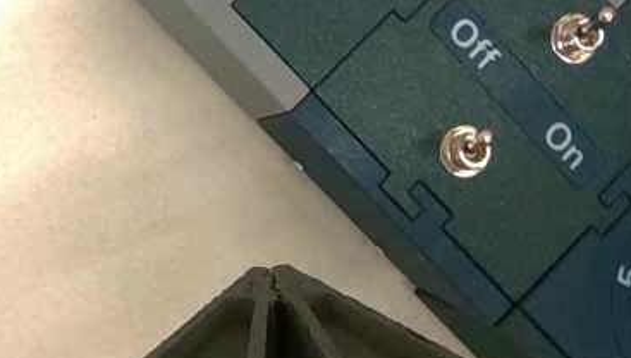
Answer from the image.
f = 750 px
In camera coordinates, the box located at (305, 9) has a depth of 24.1 cm.
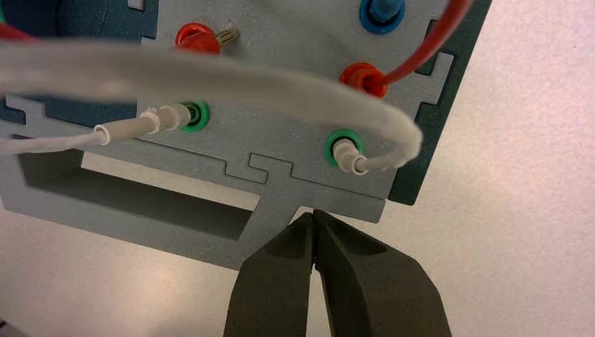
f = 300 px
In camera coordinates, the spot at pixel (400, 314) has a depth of 7.0 cm.
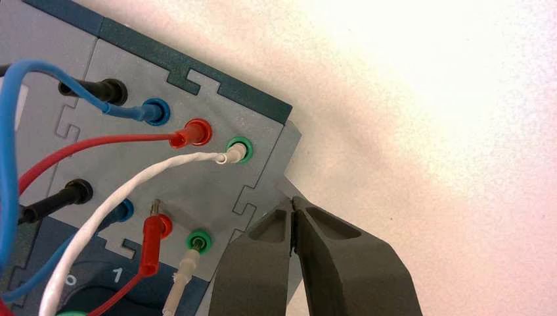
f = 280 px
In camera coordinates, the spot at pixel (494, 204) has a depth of 23.4 cm.
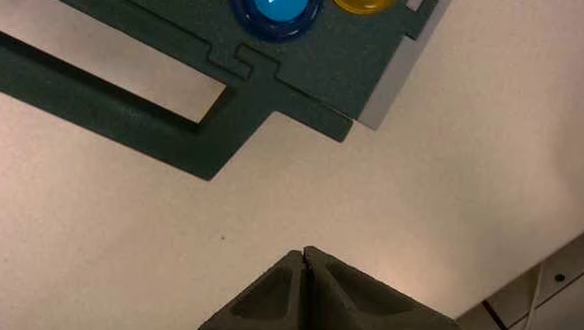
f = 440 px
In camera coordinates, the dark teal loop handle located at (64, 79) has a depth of 14.8 cm.
